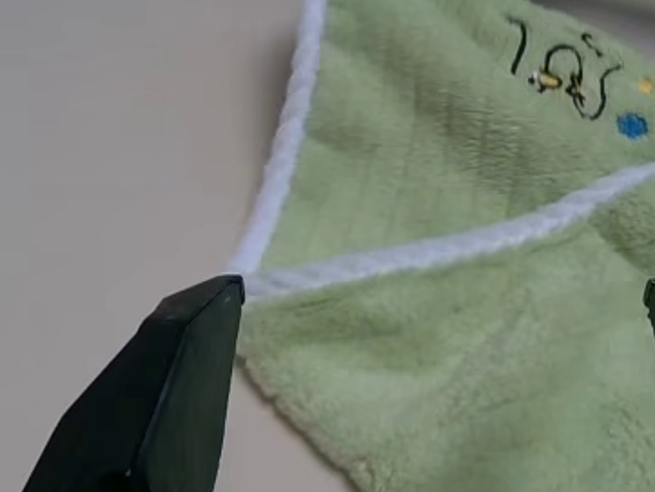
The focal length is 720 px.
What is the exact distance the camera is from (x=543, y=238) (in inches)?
9.06

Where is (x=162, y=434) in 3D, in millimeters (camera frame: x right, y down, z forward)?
(-19, 21, 83)

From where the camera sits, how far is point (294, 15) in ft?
1.211

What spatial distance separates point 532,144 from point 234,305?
0.167 meters

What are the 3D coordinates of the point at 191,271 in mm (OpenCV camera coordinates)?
(-42, 8, 228)

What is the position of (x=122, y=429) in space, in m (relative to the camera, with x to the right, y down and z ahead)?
(-0.022, 0.020, 0.080)

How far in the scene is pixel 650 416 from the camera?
0.638 ft

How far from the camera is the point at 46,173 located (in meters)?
0.263

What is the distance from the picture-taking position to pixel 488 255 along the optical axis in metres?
0.222

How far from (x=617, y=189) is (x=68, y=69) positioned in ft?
0.767

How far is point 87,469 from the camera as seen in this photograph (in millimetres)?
75

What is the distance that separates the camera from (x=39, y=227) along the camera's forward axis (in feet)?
0.794

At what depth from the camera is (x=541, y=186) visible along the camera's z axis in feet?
0.814

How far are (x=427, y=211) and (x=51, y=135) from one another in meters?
0.148

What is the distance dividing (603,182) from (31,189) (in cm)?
20.0

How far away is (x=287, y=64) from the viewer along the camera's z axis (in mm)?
330

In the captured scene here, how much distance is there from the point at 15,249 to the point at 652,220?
20.9cm
